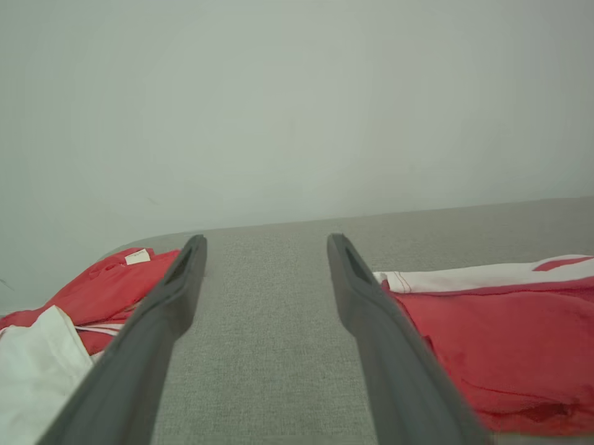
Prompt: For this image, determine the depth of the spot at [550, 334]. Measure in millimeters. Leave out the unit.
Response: 229

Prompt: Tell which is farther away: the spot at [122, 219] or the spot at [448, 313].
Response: spot at [122, 219]

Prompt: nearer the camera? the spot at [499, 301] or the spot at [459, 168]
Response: spot at [499, 301]

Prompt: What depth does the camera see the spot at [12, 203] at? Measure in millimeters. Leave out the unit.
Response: 610

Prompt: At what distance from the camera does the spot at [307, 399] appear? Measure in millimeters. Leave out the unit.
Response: 218

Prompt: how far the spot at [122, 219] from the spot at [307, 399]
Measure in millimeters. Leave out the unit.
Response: 608

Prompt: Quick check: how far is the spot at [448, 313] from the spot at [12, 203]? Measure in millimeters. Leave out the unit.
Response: 871

